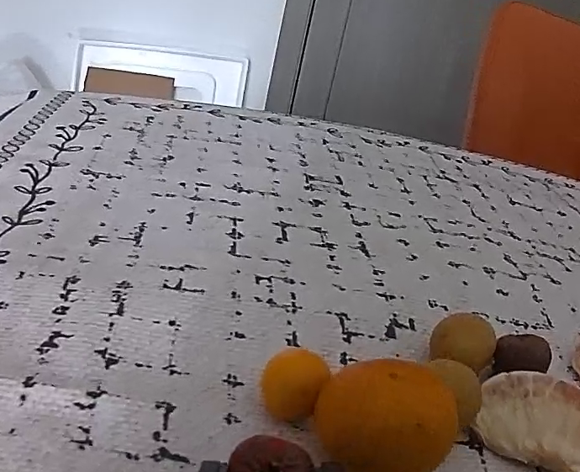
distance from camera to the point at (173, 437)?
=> About 18 cm
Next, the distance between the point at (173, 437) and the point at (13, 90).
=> About 150 cm
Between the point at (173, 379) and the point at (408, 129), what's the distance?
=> About 166 cm
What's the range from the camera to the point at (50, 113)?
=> About 42 cm
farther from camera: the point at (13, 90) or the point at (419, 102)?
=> The point at (419, 102)
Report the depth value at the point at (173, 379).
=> About 20 cm
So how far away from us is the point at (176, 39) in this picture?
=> About 163 cm
